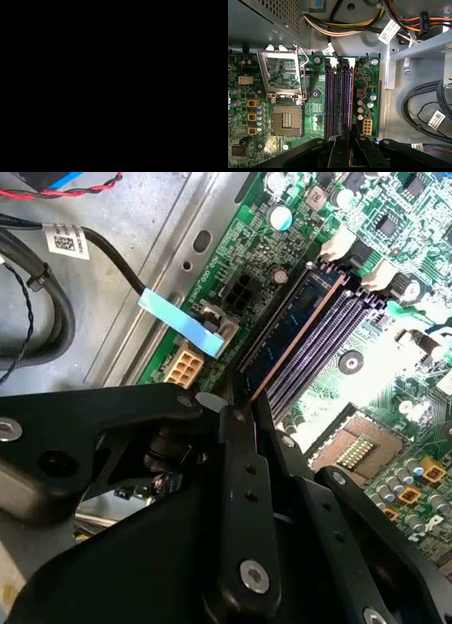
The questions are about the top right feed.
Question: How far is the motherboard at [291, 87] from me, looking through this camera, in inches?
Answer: 7.1

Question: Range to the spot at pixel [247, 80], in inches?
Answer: 6.8

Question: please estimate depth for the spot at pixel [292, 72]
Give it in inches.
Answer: 7.0

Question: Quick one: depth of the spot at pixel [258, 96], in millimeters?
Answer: 182

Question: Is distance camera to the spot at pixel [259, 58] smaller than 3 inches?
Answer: nope

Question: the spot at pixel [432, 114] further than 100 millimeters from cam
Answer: yep

